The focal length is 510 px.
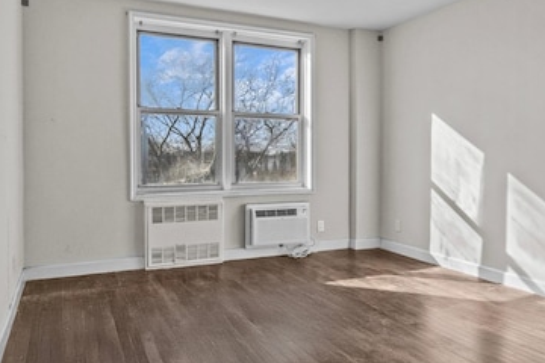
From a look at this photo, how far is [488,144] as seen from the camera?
427 cm

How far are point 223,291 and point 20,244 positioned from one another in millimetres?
1622

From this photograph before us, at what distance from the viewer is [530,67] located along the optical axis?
382 cm

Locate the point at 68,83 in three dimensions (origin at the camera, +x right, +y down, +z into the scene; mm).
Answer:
(-1762, -860, 4699)

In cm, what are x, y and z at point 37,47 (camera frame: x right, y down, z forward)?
(-198, -114, 458)

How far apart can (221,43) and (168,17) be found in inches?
22.8

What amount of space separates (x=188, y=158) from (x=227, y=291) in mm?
1653

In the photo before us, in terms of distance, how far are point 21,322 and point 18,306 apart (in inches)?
15.8

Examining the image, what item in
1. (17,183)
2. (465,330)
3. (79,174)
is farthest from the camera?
(79,174)

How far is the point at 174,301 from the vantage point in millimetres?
3895

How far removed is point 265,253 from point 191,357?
8.77ft

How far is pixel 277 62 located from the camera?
5.64 meters

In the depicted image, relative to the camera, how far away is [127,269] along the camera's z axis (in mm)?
4929

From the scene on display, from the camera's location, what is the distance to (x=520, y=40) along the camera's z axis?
3.91 metres

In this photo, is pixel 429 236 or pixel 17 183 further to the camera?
pixel 429 236

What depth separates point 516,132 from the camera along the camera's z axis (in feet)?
13.0

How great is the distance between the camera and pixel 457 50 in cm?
460

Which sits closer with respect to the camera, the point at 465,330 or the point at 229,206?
the point at 465,330

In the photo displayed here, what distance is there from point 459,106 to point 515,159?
0.84 metres

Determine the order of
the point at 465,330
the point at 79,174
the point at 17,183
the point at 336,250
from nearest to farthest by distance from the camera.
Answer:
the point at 465,330
the point at 17,183
the point at 79,174
the point at 336,250

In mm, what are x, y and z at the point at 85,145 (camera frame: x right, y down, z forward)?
(-1644, -322, 4778)

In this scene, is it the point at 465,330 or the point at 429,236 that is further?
the point at 429,236

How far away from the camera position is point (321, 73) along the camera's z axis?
224 inches
